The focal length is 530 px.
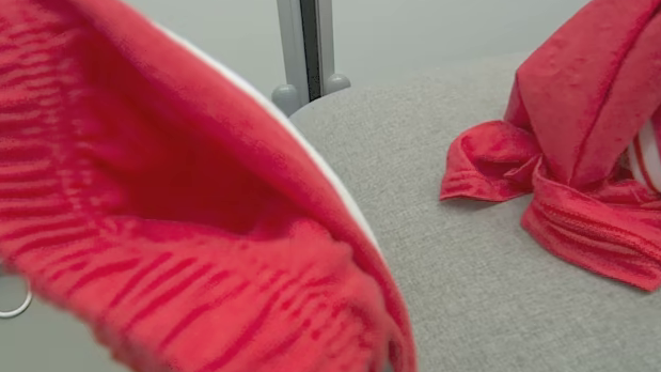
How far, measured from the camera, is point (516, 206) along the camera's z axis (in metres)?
0.304

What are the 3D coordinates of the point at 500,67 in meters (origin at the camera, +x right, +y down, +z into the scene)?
(0.149, -0.103, 0.483)

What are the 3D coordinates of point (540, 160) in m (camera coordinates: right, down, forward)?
(0.111, -0.013, 0.284)

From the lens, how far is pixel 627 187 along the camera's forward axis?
25.6cm

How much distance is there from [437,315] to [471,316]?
17 millimetres

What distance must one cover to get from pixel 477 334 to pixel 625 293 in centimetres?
7.2

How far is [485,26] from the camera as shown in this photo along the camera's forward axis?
0.824m

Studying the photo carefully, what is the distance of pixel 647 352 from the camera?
21.6 centimetres

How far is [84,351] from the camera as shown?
27.31 inches

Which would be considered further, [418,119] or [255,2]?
[255,2]

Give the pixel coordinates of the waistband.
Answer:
[152, 200]

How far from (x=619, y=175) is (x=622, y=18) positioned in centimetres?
7.2

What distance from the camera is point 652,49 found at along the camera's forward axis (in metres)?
0.233

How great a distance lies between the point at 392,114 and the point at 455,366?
0.242m

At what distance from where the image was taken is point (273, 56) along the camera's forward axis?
2.500ft

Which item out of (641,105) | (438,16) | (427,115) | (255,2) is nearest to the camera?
(641,105)

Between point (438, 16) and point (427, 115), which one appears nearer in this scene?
point (427, 115)

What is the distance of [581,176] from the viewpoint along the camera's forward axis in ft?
0.851
